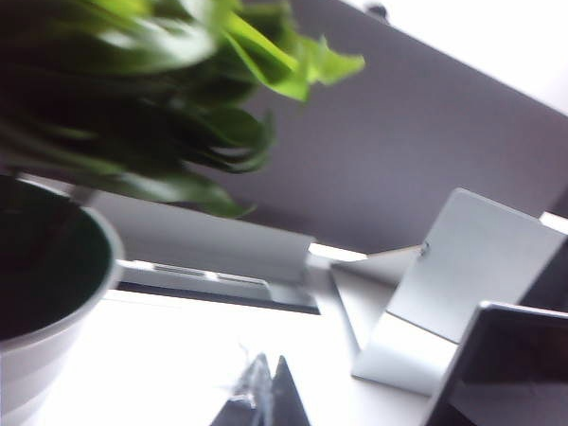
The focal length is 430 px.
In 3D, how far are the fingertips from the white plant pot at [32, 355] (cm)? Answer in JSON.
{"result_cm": 16.9}

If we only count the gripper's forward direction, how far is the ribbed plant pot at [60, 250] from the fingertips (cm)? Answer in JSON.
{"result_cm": 15.8}

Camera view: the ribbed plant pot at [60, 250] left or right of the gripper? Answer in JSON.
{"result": "left"}

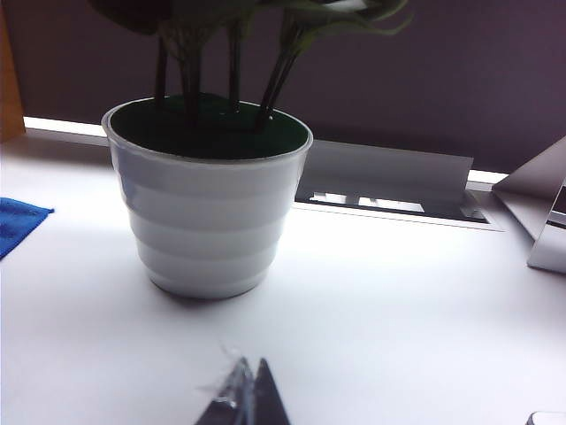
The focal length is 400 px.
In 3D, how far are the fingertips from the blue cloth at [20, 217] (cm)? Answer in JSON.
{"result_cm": 42.1}

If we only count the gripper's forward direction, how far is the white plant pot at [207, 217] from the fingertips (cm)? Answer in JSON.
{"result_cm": 18.5}

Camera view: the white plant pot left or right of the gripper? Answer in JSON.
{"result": "left"}

